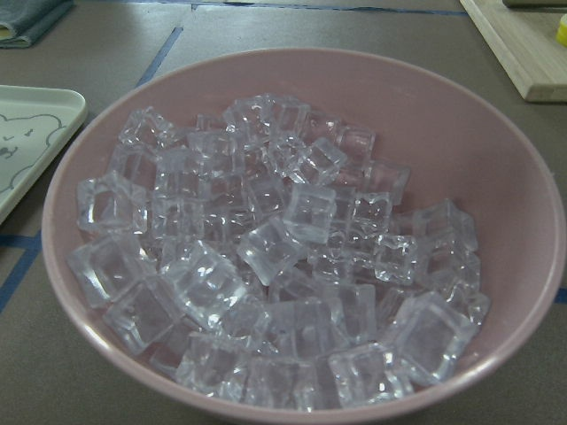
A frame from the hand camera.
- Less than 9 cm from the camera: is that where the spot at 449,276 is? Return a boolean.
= False
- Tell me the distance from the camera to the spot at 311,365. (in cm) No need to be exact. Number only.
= 14
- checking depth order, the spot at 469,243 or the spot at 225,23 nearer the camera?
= spot at 469,243
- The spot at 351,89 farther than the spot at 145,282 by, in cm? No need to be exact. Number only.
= 9
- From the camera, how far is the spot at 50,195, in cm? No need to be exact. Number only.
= 16
